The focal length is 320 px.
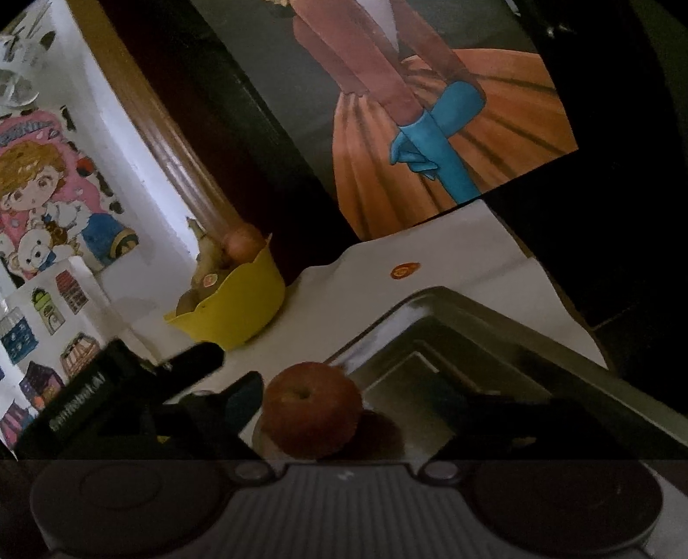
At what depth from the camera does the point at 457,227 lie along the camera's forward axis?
38.9 cm

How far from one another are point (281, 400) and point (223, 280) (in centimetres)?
26.4

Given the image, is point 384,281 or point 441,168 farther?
point 441,168

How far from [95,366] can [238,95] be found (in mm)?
731

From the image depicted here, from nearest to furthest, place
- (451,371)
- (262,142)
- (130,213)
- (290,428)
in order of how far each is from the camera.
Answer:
(290,428)
(451,371)
(130,213)
(262,142)

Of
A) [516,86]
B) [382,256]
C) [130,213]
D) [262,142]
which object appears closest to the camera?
[382,256]

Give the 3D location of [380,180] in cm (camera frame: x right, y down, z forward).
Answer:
(8.2, -22.4, 70.1)

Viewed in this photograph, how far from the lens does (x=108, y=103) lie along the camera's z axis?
0.458m

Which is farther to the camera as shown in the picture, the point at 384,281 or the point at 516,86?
the point at 516,86

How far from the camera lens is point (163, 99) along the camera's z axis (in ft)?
1.545

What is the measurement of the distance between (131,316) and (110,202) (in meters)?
0.216

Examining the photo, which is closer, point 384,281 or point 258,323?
point 384,281

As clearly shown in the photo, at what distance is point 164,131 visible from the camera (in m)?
0.476

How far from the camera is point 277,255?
0.638m

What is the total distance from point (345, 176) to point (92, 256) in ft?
1.785

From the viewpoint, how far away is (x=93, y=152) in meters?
0.441

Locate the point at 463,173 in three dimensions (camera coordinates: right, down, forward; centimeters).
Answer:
(26.5, -24.0, 66.0)

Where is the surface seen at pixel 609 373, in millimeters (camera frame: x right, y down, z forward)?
(121, 41, 104)

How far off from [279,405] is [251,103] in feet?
2.274

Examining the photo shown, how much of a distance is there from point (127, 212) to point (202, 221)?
0.151 metres

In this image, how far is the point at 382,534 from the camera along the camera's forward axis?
0.120 ft

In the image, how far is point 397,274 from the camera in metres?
0.378

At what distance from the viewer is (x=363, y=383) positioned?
0.244 metres
